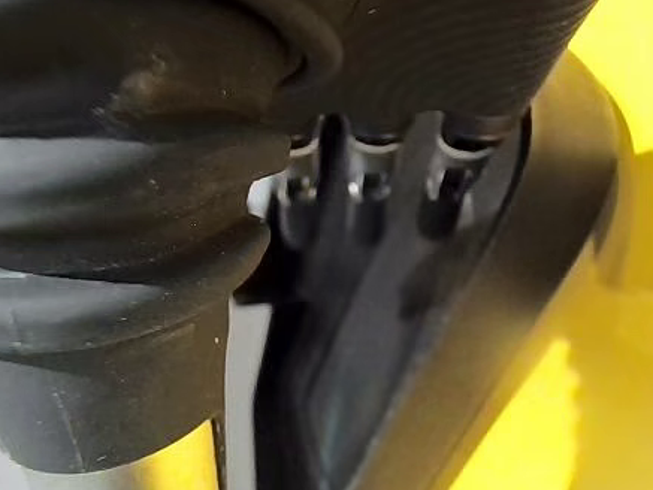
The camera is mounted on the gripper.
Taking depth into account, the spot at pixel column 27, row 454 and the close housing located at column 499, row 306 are 11 centimetres apart.
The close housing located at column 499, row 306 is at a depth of 12 centimetres.
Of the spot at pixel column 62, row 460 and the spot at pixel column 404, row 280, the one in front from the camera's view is the spot at pixel column 62, row 460.
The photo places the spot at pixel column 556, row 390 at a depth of 13 centimetres.
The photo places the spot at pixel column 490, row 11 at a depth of 7 centimetres.
